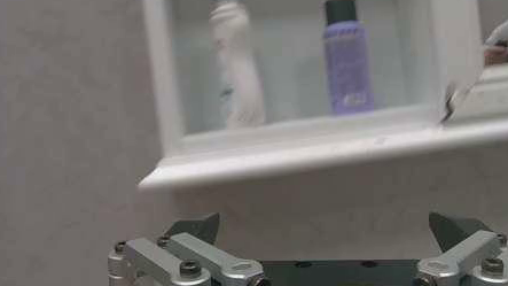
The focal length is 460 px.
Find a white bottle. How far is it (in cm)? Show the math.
Position in the image: (234, 55)
Edge pixels: (218, 56), (253, 51)
Span in the image = sqrt((253 - 218)^2 + (56 - 51)^2) = 35 px
Physical span: about 3.5 cm
Distance from the camera = focal length * physical span / span in the image = 460 * 3.5 / 35 = 46.0 cm
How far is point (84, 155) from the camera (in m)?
0.523
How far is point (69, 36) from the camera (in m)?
0.522
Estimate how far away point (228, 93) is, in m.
0.459
